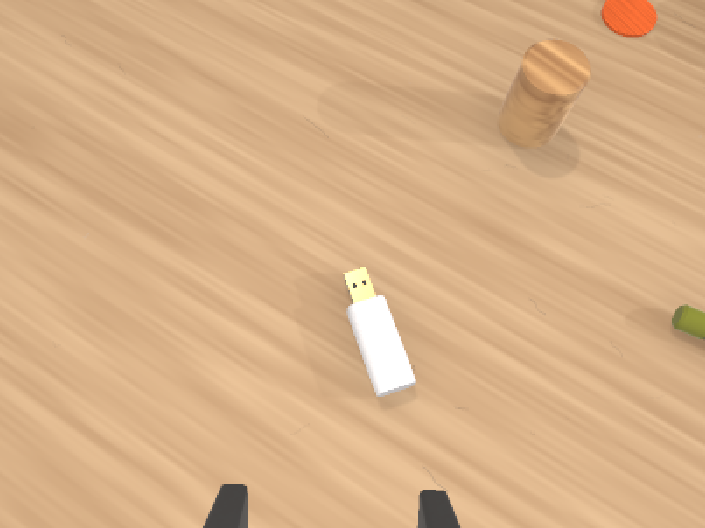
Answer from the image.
- displacement to the plug, fingertip origin, gripper axes
Roughly is fine.
- 1 centimetre right, then 1 centimetre up, then 9 centimetres forward
- displacement to the coin located at (628,14), fingertip origin, gripper axes
Roughly is fine.
- 13 centimetres right, then 12 centimetres up, then 18 centimetres forward
- displacement to the cylinder, fingertip origin, gripper axes
Roughly is fine.
- 7 centimetres right, then 8 centimetres up, then 12 centimetres forward
- How close are the fingertips to the point at (123,415), distance-wise? Roughly is fine.
- ~11 centimetres
